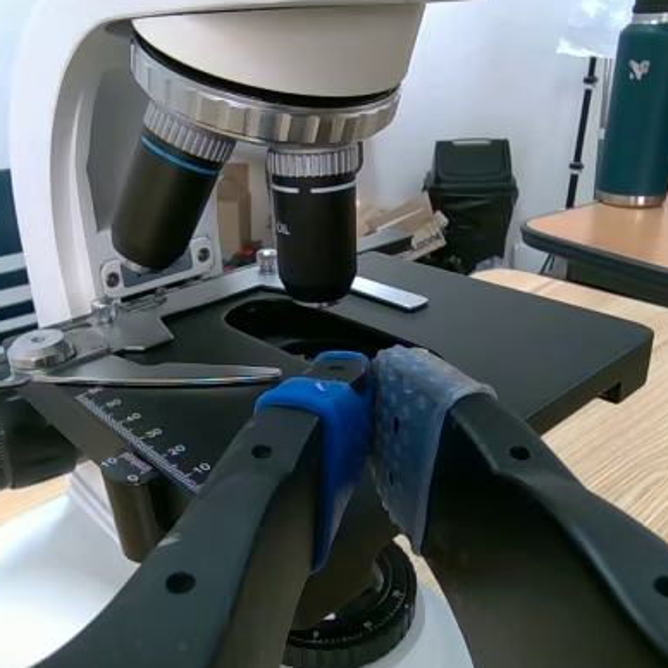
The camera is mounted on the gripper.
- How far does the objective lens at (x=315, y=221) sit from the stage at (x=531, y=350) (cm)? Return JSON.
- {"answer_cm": 6.7}
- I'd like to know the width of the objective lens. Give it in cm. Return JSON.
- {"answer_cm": 2.0}
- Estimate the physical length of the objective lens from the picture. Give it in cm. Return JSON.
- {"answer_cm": 4.0}
